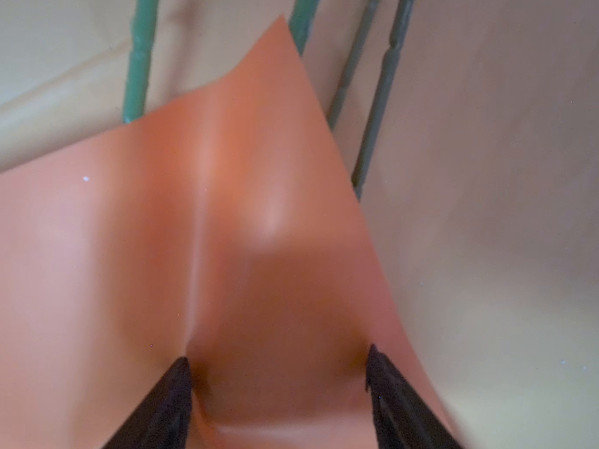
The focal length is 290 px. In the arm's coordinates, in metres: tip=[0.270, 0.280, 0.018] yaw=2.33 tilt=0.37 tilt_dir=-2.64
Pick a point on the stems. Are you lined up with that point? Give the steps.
Stems: at (142, 43)
Going straight down, the gripper lands at: (275, 359)
Error right in the picture ≈ -0.038 m
Error up in the picture ≈ 0.095 m
Picture right, in the arm's axes = (cos(yaw), sin(yaw)) = (cos(2.33), sin(2.33)) = (-0.688, 0.725)
Picture up, in the arm's axes = (-sin(yaw), cos(yaw)) = (-0.725, -0.688)
Move = error right * picture right + error up * picture up = -0.038 * (-0.688, 0.725) + 0.095 * (-0.725, -0.688) = (-0.043, -0.093) m
New position = tip + move = (0.270, 0.280) + (-0.043, -0.093) = (0.227, 0.187) m
Length of the move = sqrt((-0.043)^2 + (-0.093)^2) = 0.102 m
Lined up (within 0.02 m)? 0.102 >= 0.02, so no
